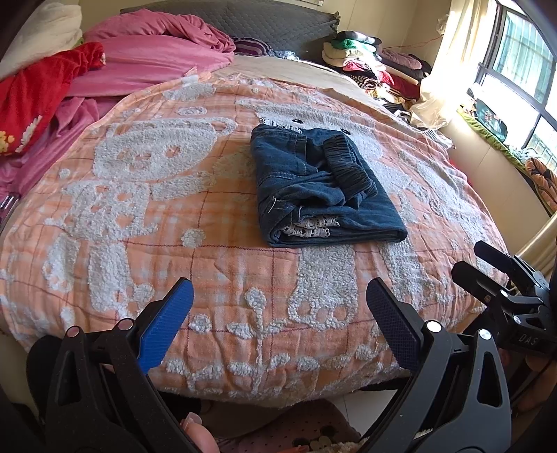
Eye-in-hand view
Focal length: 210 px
**how far apart point [129, 120] and point [162, 377]
Give it in centimeters. Answer in JSON.**
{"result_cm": 47.5}

**Find the depth of point [308, 48]. Give it in centimeters. Answer in JSON.**
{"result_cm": 154.2}

**depth from camera for point [129, 120]
Give it in centimeters. Answer in JSON.**
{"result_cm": 34.7}

**Compute the depth of point [162, 377] in camera coordinates. Give it in centimeters. Answer in JSON.**
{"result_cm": 13.3}

**How far away from the viewer does point [329, 107] sit? Give it in centimeters. Answer in JSON.**
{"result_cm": 56.4}

**How far off is point [277, 289] from whoever took this picture? Give it in centimeters. Answer in JSON.**
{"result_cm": 18.8}

**How far is point [220, 133] to point [308, 48]? Give it in centimeters. Answer in JSON.**
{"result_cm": 197.9}

